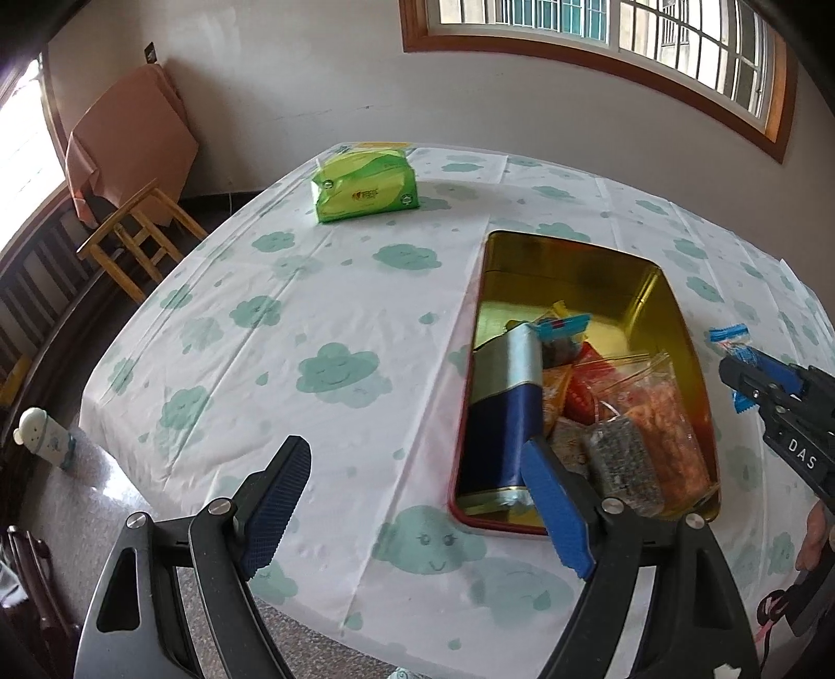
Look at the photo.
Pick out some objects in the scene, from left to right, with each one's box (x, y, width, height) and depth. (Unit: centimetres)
1. green tissue pack: [312, 148, 107, 75], 35.4 cm
2. orange snack packet: [542, 365, 30, 71], 19.3 cm
3. clear snack bag: [547, 417, 43, 63], 17.6 cm
4. red snack packet: [563, 341, 52, 84], 19.9 cm
5. clear snack bag: [584, 416, 81, 101], 13.2 cm

